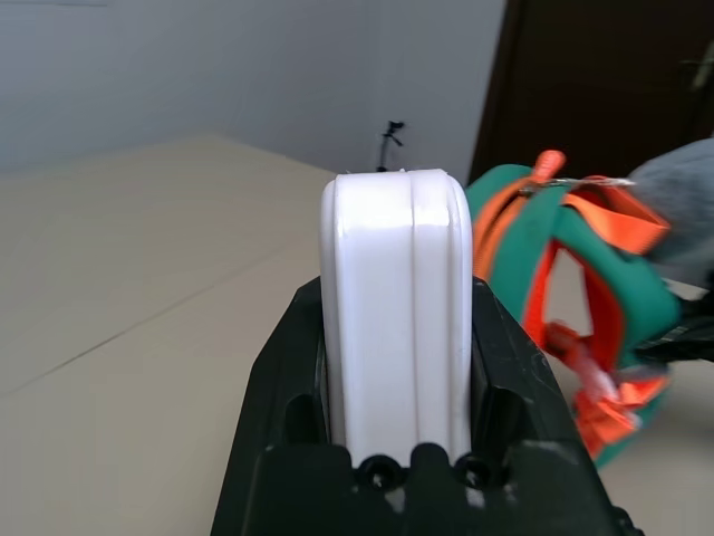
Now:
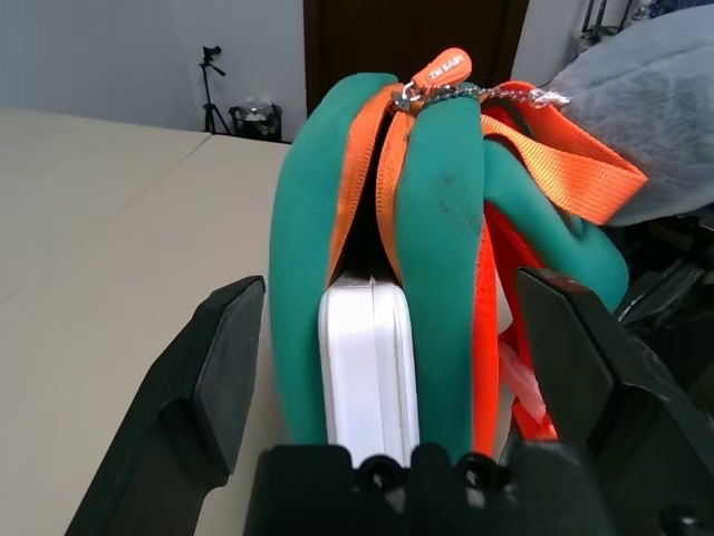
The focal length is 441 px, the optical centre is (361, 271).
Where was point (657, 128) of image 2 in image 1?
[678, 200]
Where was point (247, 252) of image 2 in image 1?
hidden
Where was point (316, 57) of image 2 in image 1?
[486, 141]
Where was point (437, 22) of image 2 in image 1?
[614, 125]
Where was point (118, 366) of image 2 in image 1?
hidden
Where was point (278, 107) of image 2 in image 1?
hidden
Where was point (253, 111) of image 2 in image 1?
hidden
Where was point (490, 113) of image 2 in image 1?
[581, 182]
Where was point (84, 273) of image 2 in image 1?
[286, 259]
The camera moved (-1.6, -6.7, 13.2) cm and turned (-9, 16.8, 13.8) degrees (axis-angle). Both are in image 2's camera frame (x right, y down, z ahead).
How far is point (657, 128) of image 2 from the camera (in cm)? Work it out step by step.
Match in image 1: (678, 200)
Lens distortion: small
With the camera's turn undone = (678, 200) rotated by (9, -16.8, -13.8) degrees = (493, 89)
Disparity in x = 493 - 657 = -164 px
Pixels from centre = 493 - 361 = 132 px
Depth = (focal length · move right - pixels from centre · move ahead) / disparity = (441 · (-1.6) - 132 · 13.2) / (-164) = (-705.6 - 1742.4) / (-164) = -2448 / (-164) = 14.9 cm
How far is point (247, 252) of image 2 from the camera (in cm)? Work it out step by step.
Match in image 1: hidden, so can't triangulate
Depth by eye ≈ 49.8 cm
